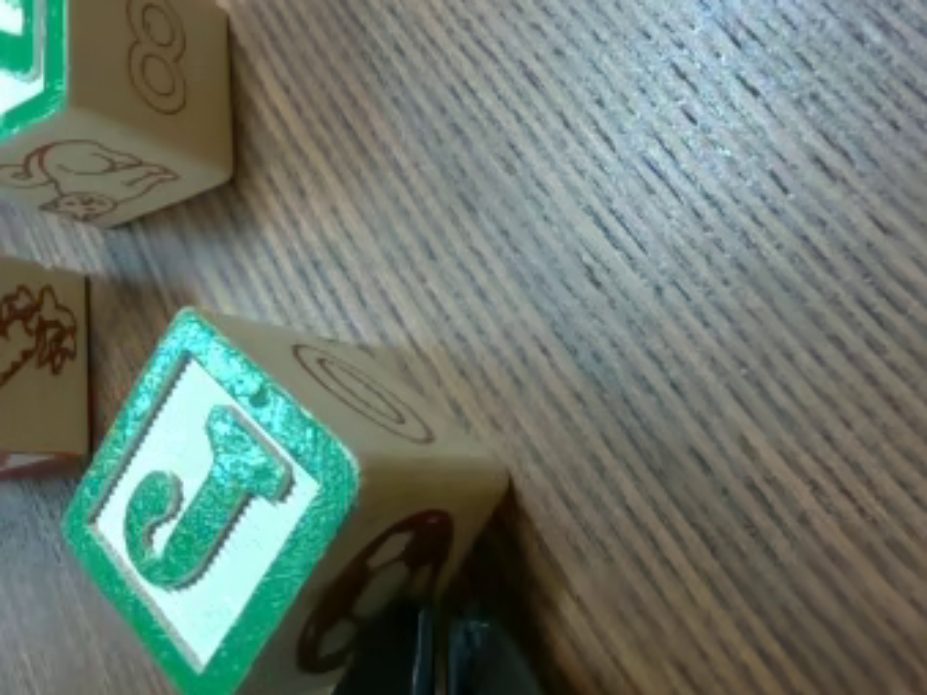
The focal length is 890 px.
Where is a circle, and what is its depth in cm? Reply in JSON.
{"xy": [354, 387], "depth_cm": 9.3}
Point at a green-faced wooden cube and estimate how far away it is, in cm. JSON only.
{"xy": [80, 45], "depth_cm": 11.1}
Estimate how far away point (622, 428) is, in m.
0.10
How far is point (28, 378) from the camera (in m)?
0.13
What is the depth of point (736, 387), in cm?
9.2
